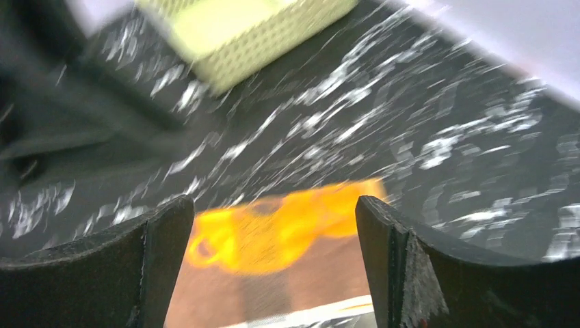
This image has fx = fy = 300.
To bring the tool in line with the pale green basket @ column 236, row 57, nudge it left.
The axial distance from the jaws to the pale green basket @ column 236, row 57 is 288 millimetres.
